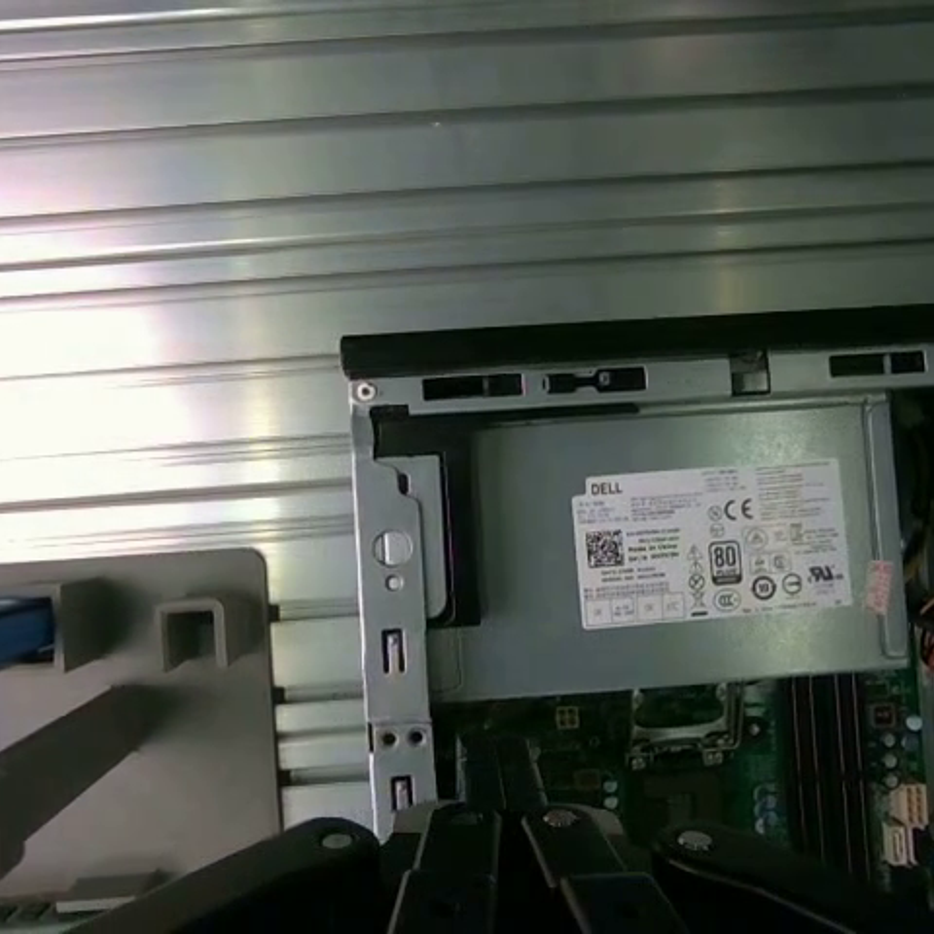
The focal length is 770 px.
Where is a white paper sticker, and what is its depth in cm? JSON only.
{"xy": [676, 545], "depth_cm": 21.7}
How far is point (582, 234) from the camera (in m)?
0.382
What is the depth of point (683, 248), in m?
0.383
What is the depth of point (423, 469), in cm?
20.4
